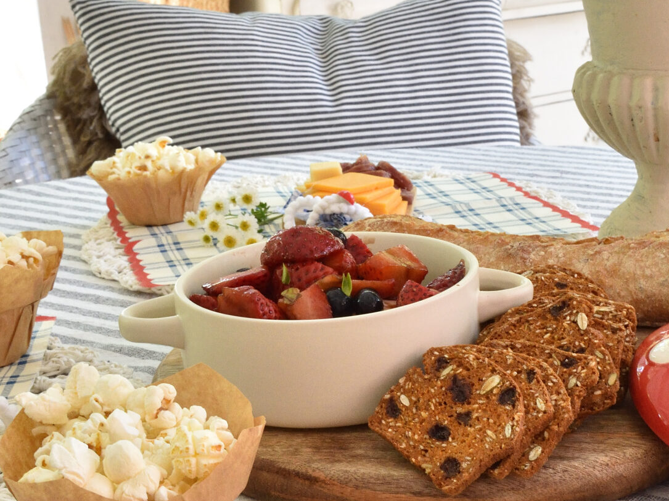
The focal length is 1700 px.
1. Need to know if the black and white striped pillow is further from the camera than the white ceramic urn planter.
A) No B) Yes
B) Yes
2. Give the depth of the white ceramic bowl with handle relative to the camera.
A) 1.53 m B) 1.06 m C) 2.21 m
B) 1.06 m
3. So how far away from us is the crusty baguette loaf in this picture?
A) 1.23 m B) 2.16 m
A) 1.23 m
